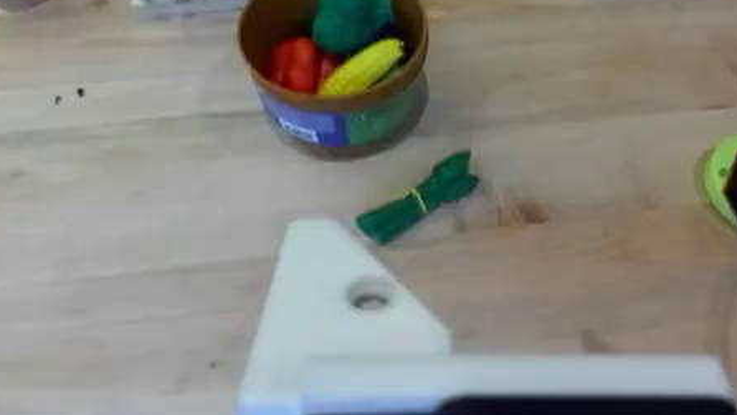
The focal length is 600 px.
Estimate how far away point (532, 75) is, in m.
0.550
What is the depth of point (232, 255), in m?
0.449
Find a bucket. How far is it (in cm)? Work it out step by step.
Pixel: (336, 126)
Opposite edges: (245, 60), (423, 60)
Span in pixels = 423 − 245 = 178 px
Actual span ≈ 13.7 cm
Distance from the camera = focal length × actual span ÷ span in pixels = 600 × 13.7 ÷ 178 = 46.2 cm
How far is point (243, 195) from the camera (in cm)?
47.5
